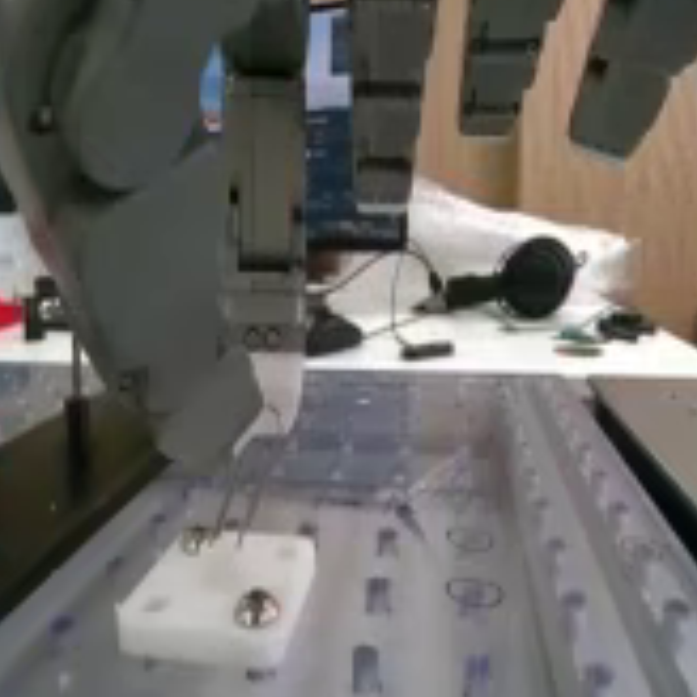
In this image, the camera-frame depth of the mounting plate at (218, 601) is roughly 0.138 metres.
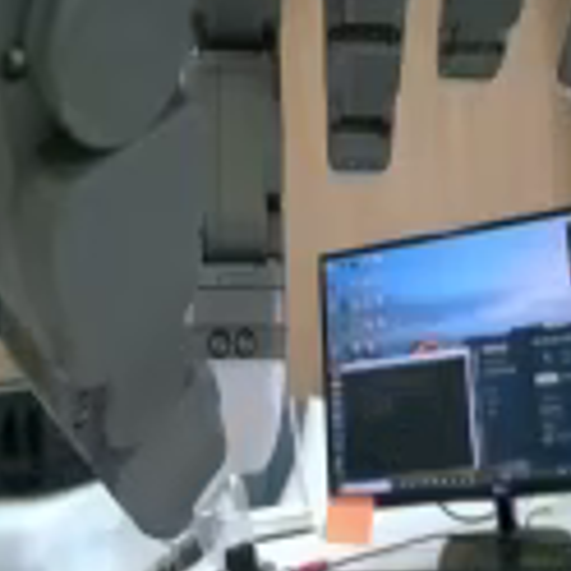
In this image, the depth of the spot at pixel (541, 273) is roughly 0.936 metres.
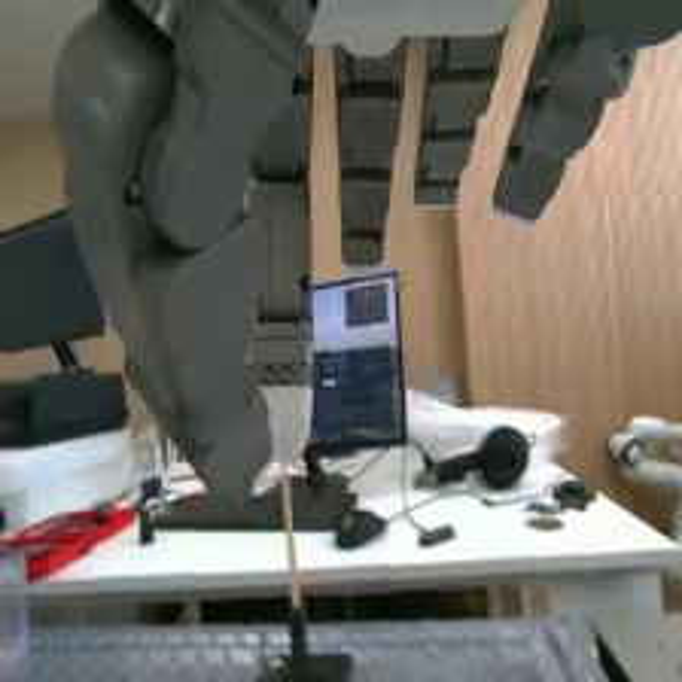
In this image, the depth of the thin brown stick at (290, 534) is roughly 0.305 metres.
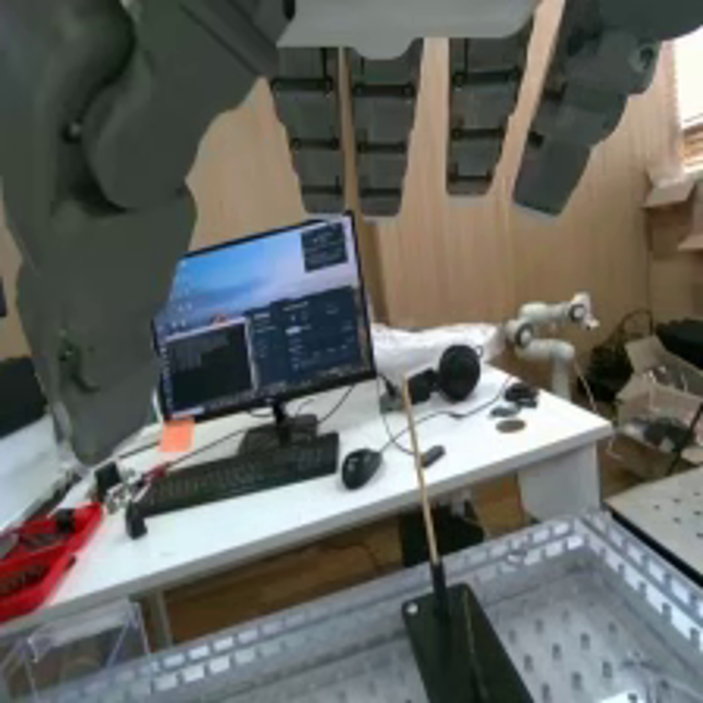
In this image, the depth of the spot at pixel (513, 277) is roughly 2.743 metres.
